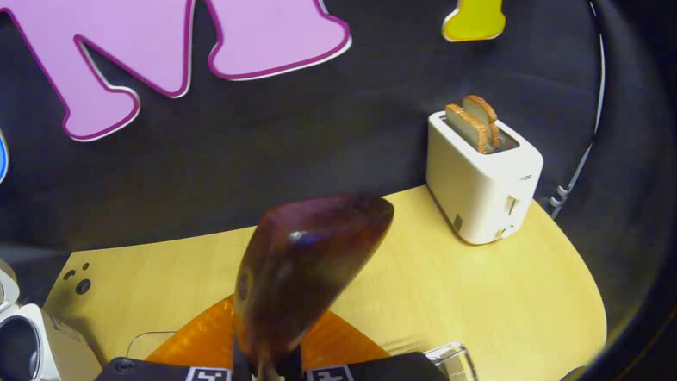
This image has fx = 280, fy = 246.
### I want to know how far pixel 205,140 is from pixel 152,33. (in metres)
It comes to 0.171 metres.

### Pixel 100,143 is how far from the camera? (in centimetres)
I'd estimate 24.3 centimetres.

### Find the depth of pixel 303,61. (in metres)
It's about 0.269 metres away.

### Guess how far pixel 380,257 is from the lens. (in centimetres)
About 45.1 centimetres from the camera.

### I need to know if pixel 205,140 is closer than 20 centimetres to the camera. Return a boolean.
false

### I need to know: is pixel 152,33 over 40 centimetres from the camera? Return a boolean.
false

